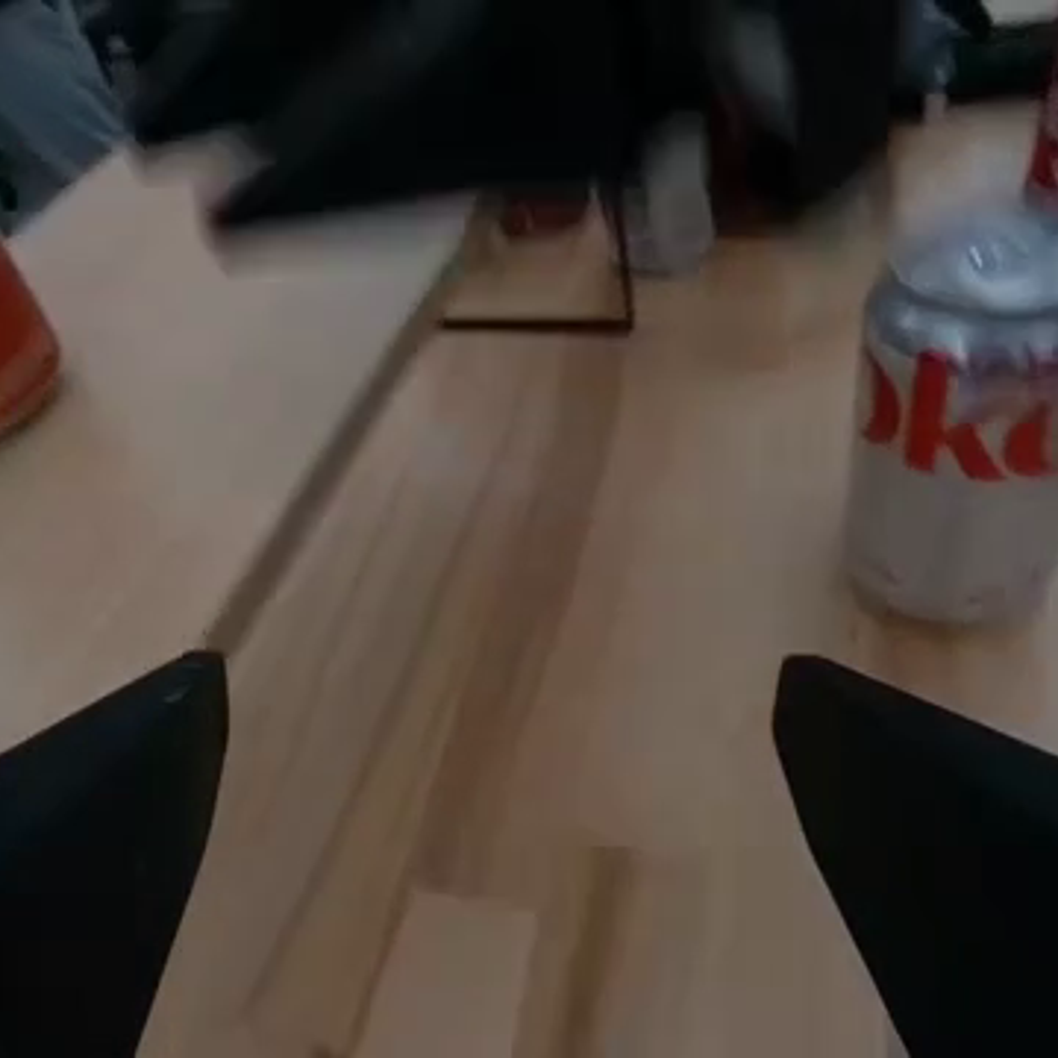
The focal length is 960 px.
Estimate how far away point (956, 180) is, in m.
0.507
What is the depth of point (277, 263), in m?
0.298
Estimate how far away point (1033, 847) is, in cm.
6.8
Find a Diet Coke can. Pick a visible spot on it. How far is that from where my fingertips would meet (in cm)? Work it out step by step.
Where the fingertips would meet: pixel (511, 704), depth ≈ 11.0 cm
Diet Coke can: pixel (994, 298), depth ≈ 24.3 cm
Forward = object depth - fingertip depth = 24.3 - 11.0 = 13.3 cm
Right of the fingertips ≈ 13.7 cm
Down from the fingertips ≈ -8.1 cm
Straight-line distance = √(forward² + right² + down²) = √(13.3² + 13.7² + (-8.1)²) = 20.7 cm
